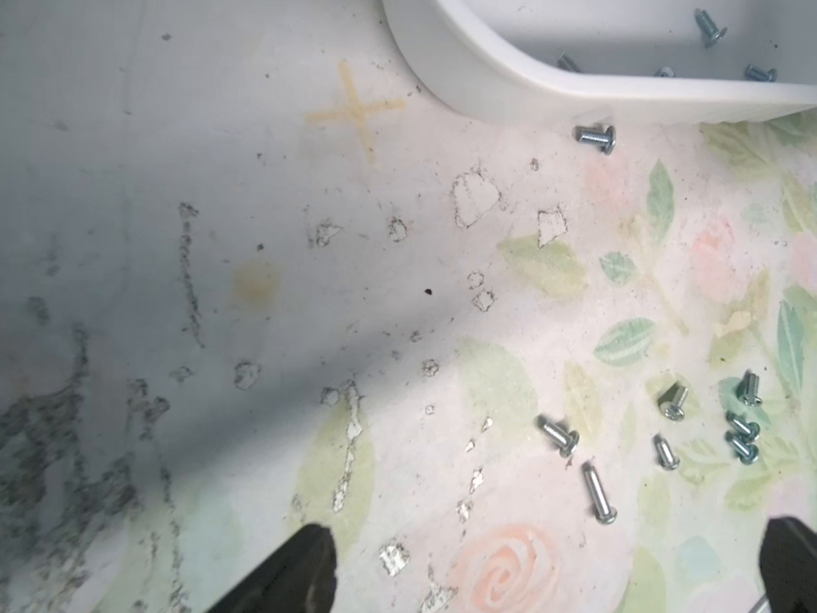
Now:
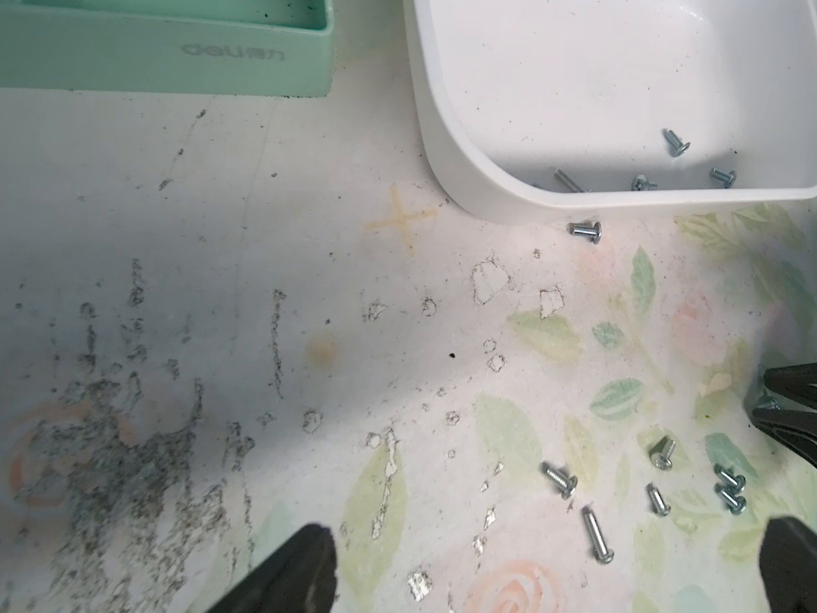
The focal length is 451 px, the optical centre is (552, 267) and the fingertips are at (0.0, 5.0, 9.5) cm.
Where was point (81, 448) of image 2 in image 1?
out of view
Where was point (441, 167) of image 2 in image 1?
[410, 41]
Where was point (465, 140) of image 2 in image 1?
out of view
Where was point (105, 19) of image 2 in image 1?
out of view
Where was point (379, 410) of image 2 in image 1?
[336, 360]
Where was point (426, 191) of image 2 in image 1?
[390, 73]
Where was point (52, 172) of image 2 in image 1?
out of view
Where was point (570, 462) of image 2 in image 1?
[571, 414]
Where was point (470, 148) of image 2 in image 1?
[459, 11]
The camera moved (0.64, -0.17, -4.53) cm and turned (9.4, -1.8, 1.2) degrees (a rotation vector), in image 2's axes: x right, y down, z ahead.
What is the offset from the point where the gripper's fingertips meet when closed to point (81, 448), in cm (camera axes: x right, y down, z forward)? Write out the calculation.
Match in image 1: out of view, so can't triangulate
Estimated depth ≈ 15.2 cm
Right of the camera ≈ -16.0 cm
Down from the camera ≈ 5.6 cm
Offset = (right, down, depth) − fingertips = (-16.0, 5.6, 15.2) − (0.0, 5.0, 9.5) = (-16.0, 0.6, 5.7) cm
Between the fingers? no
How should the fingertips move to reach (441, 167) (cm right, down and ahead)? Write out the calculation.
Match in image 1: (410, 41)
Lens distortion: small, but non-square pixels can throw off triangulation
Estimated depth ≈ 19.4 cm
Right of the camera ≈ -4.8 cm
Down from the camera ≈ -4.0 cm
Offset = (right, down, depth) − fingertips = (-4.8, -4.0, 19.4) − (0.0, 5.0, 9.5) = (-4.8, -9.0, 9.9) cm
Between the fingers? no
